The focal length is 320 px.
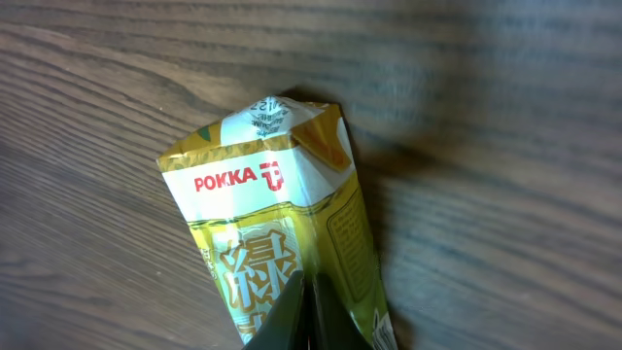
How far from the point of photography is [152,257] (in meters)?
0.179

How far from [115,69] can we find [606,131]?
7.21 inches

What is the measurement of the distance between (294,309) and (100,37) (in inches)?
5.67

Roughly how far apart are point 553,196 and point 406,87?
0.058m

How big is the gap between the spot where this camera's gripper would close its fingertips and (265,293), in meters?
0.013

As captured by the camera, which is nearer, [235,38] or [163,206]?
[235,38]

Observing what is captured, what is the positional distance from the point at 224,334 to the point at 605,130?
0.630 feet

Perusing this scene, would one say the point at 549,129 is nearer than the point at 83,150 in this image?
Yes

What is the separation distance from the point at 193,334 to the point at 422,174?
16.8 centimetres

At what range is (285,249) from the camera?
9.1 centimetres

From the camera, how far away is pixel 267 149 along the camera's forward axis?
3.25 inches

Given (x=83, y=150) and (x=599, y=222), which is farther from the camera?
(x=83, y=150)

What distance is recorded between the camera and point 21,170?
0.639 ft

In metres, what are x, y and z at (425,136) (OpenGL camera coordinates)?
(0.039, 0.012, -0.106)

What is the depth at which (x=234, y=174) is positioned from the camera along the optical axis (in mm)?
88

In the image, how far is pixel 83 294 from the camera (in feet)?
0.724

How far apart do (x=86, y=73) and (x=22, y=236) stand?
15.4 centimetres

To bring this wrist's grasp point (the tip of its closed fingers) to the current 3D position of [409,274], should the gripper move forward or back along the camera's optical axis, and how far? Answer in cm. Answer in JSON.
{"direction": "forward", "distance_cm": 3.1}

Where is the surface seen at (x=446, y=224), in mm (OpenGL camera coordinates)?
(50, -18, -113)

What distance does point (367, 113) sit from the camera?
4.31 inches

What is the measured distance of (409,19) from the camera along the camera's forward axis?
9.6 cm

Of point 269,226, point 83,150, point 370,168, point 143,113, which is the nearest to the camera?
point 269,226

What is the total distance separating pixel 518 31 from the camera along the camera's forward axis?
0.087 m

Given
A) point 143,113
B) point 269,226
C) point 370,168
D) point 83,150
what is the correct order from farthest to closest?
point 83,150 → point 143,113 → point 370,168 → point 269,226

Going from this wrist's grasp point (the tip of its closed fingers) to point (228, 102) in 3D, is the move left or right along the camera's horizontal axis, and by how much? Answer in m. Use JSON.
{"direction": "left", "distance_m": 0.032}

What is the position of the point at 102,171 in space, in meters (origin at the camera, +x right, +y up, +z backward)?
(-0.111, 0.001, -0.168)

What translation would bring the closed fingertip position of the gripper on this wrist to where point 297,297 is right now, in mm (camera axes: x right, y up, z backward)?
(-2, 5, 19)
